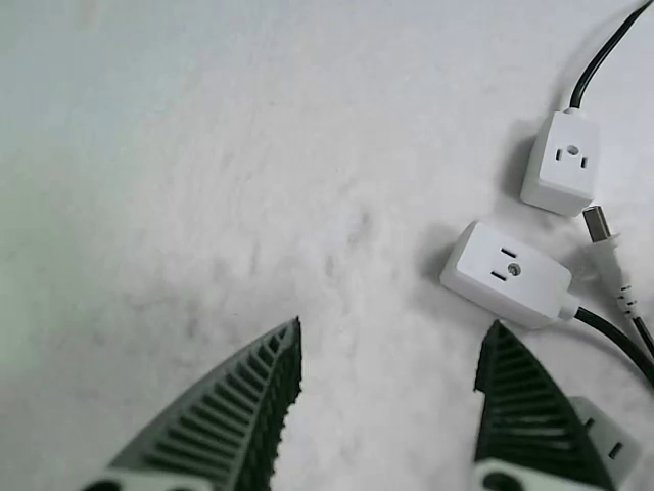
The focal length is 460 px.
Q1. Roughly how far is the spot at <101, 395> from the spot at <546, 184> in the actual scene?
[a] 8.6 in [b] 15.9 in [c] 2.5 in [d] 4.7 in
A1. [a]

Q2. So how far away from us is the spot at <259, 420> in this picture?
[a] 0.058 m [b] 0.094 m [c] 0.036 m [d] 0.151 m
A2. [b]

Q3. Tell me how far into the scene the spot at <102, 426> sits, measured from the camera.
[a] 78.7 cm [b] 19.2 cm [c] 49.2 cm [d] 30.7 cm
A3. [b]

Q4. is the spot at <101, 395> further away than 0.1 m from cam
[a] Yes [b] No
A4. [a]

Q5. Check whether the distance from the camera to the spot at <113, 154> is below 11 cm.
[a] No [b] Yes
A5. [a]

